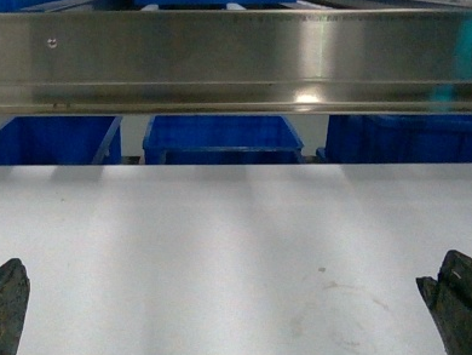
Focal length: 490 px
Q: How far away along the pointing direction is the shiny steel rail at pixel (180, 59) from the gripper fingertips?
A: Approximately 0.377 m.
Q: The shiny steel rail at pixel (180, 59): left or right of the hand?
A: The shiny steel rail at pixel (180, 59)? left.
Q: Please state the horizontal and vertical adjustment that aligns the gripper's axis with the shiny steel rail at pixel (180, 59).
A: The gripper should go 0.017 m left and 0.079 m down.
